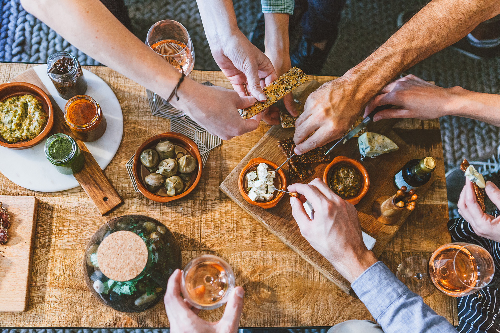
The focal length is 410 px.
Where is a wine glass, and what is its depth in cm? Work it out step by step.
Position in the image: (448, 270)
Edges: (397, 276), (493, 264)
Size in the image = sqrt((493 - 397)**2 + (276 - 264)**2) = 97 px
Actual size ~ 17.7 cm
Distance from the camera = focal length * actual size / size in the image = 410 * 17.7 / 97 = 74.8 cm
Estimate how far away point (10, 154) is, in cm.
78.0
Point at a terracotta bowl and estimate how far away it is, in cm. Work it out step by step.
Position in the image: (151, 145)
Edges: (140, 192), (189, 138)
Size in the image = sqrt((189 - 140)**2 + (192 - 138)**2) = 73 px
Actual size ~ 13.7 cm
Distance from the camera = focal length * actual size / size in the image = 410 * 13.7 / 73 = 76.9 cm
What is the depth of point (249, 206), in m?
0.79
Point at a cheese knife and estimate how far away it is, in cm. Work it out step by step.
Position in the image: (361, 125)
Edges: (324, 154), (390, 104)
Size in the image = sqrt((390 - 324)**2 + (154 - 104)**2) = 83 px
Actual size ~ 16.6 cm
Distance from the camera = focal length * actual size / size in the image = 410 * 16.6 / 83 = 82.0 cm
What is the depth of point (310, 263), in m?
0.79
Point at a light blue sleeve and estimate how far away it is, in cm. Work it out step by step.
Position in the image: (397, 303)
Edges: (358, 277), (456, 332)
Size in the image = sqrt((456 - 358)**2 + (332 - 277)**2) = 112 px
Actual size ~ 18.9 cm
Distance from the camera = focal length * actual size / size in the image = 410 * 18.9 / 112 = 69.2 cm
